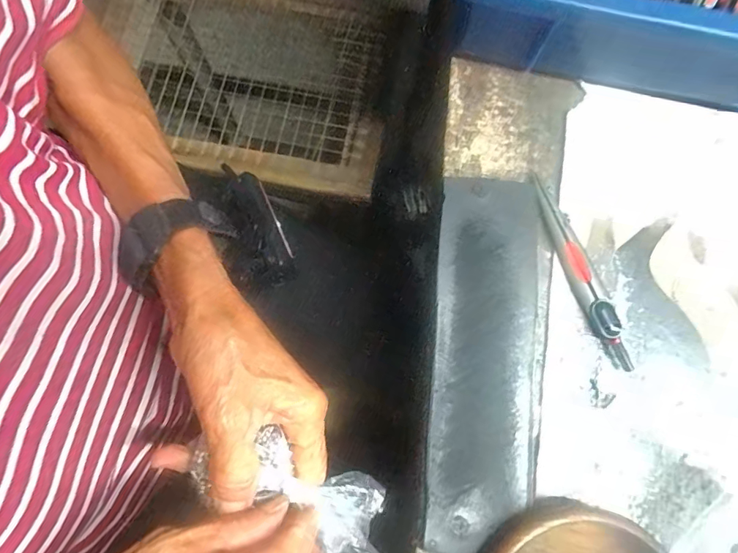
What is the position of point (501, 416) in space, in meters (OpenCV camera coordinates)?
(0.074, 0.078, 0.260)

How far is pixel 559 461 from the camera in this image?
26.8 centimetres

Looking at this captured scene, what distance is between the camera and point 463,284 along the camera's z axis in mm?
277

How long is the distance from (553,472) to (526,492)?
0.023 meters

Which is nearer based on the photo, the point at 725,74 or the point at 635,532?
the point at 635,532

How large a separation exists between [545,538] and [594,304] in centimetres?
13.3

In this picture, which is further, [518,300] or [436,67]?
[436,67]

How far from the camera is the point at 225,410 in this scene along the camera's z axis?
204 mm

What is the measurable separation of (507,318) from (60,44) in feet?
0.940

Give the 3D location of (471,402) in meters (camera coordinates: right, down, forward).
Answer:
(0.057, 0.071, 0.261)

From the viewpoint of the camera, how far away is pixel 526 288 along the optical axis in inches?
10.95

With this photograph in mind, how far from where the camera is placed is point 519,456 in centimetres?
25.6

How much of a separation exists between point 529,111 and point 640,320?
0.155 metres

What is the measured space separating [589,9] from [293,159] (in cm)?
31.1

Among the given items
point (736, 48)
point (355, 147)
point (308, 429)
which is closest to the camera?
point (308, 429)

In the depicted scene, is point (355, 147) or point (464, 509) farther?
point (355, 147)

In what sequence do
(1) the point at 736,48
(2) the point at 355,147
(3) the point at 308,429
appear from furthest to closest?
(2) the point at 355,147 → (1) the point at 736,48 → (3) the point at 308,429

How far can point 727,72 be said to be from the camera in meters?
0.281

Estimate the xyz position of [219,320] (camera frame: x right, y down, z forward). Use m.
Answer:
(-0.068, 0.020, 0.213)

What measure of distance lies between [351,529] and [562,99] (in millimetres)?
298

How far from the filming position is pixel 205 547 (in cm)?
19.7

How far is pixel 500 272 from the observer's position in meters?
0.278

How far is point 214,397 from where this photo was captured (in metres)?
0.207
